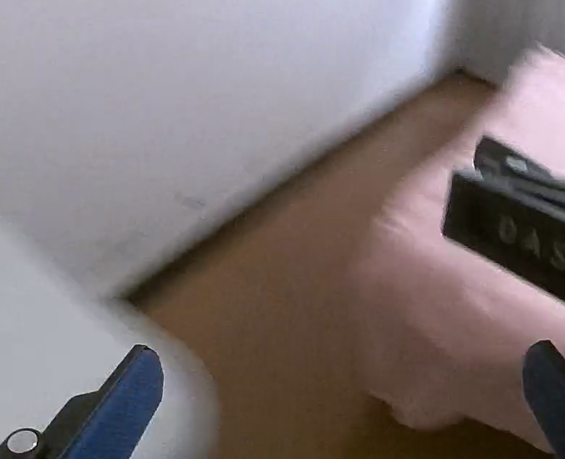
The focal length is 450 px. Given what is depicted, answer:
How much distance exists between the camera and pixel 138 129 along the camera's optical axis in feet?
2.464

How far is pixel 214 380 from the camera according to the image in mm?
822

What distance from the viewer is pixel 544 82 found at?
102.5 cm

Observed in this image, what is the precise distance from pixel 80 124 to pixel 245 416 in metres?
0.572

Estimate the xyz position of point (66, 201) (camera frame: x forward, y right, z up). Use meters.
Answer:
(0.681, -0.361, 0.046)

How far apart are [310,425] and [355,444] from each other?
87 millimetres

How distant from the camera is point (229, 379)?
827 mm

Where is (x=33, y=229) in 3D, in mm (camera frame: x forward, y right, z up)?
(643, -404, 1)

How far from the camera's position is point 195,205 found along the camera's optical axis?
3.165ft

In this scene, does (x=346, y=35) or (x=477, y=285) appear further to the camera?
(x=346, y=35)

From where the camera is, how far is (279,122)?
1.075m

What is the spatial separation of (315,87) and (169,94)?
0.478m

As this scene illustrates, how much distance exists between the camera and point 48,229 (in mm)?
671

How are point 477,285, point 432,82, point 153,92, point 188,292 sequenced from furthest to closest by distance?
point 432,82 → point 188,292 → point 153,92 → point 477,285

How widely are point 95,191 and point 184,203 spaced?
0.778 ft

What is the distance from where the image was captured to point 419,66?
1562mm

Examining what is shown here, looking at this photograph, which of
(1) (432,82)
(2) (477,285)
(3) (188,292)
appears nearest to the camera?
(2) (477,285)

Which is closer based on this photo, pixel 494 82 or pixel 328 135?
pixel 328 135

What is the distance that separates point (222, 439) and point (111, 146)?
539 mm

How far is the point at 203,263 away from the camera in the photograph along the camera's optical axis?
1.102m

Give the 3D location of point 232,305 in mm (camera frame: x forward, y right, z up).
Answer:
(987, -112, -170)

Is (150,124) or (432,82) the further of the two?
(432,82)

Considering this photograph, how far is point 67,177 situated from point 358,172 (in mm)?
1002
